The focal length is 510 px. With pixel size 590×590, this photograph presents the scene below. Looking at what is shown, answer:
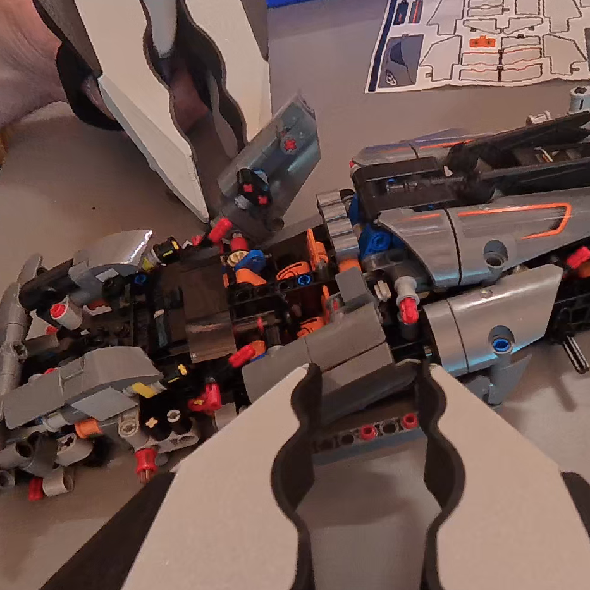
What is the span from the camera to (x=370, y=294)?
0.164 meters

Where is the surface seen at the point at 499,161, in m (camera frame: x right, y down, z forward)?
(0.073, -0.044, 0.186)

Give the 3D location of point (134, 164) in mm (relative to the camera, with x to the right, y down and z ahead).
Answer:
(-91, -70, 352)

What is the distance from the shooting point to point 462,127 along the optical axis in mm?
305

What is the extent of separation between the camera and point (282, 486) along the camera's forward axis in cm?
8.9

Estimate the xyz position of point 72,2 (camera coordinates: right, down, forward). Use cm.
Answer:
(-8.3, -10.8, 25.2)

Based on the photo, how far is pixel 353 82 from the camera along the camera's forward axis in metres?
0.361

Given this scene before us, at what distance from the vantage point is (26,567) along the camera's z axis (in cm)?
18.4

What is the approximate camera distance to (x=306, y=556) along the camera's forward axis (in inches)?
2.75

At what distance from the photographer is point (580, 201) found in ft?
0.540

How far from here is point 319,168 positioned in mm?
309

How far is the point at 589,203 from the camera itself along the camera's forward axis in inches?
6.47
